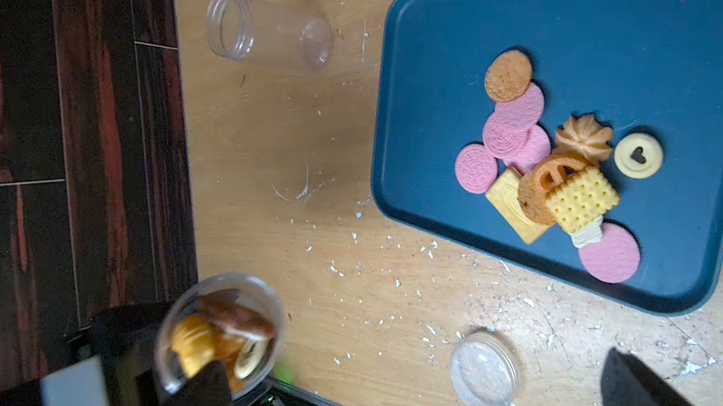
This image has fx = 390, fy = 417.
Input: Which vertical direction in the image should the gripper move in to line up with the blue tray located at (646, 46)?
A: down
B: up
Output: B
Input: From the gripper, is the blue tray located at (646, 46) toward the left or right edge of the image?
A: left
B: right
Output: B
